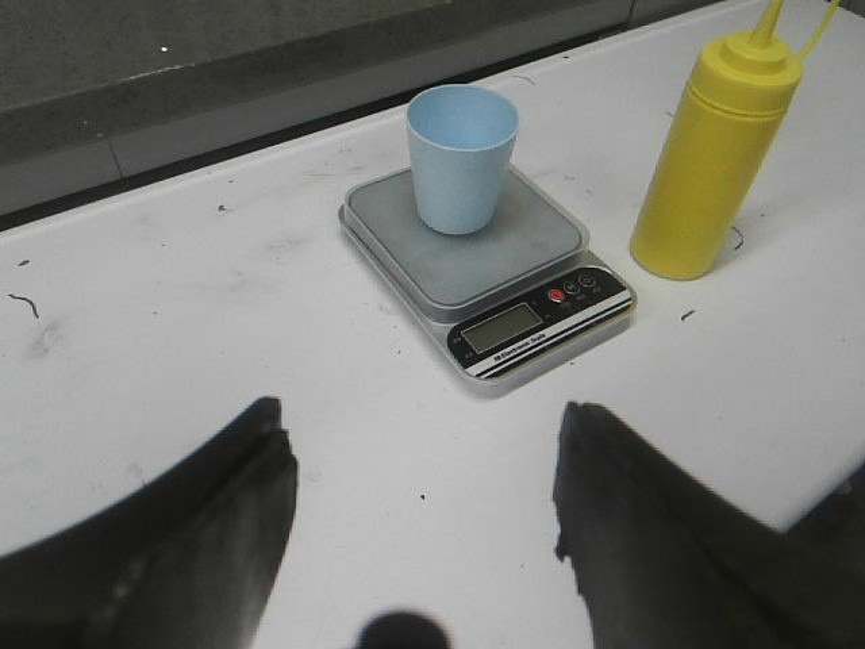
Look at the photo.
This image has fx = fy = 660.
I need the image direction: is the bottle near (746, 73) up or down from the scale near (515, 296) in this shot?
Up

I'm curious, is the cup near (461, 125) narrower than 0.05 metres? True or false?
False

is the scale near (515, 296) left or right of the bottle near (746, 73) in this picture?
Left

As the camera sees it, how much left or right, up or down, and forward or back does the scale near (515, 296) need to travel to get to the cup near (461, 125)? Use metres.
Left: 0.037 metres, up: 0.119 metres and forward: 0.004 metres

